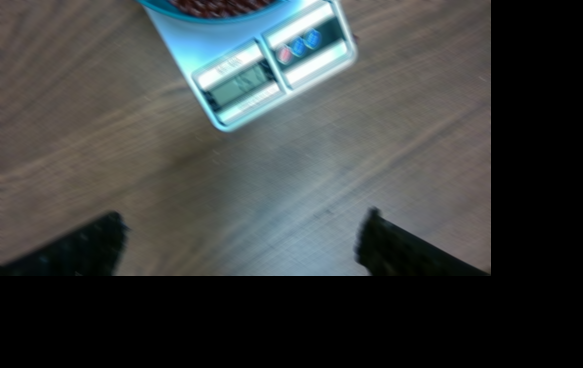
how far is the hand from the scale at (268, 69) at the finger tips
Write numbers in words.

seventeen centimetres

